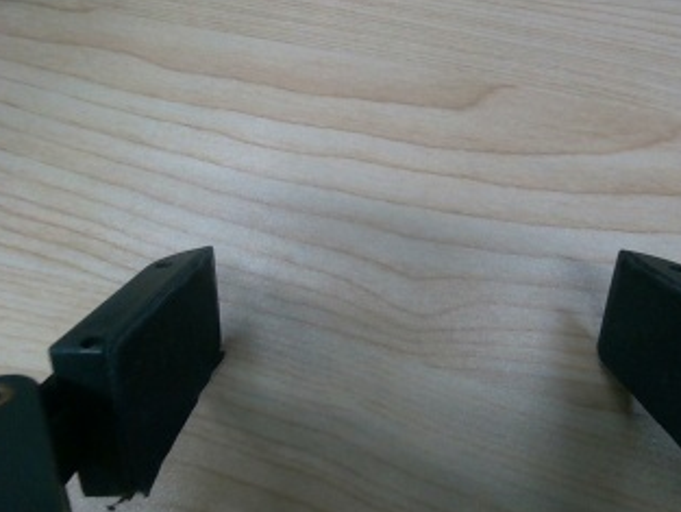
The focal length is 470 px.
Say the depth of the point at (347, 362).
It's roughly 9.9 cm from the lens.
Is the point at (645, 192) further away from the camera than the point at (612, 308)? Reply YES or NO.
YES
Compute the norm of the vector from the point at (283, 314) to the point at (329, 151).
Looks like 4.6 cm.
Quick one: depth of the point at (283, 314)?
10.5 cm.
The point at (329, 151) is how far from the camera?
The depth is 12.6 cm.
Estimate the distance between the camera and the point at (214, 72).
It's about 14.1 cm away.
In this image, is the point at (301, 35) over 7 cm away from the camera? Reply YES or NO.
YES
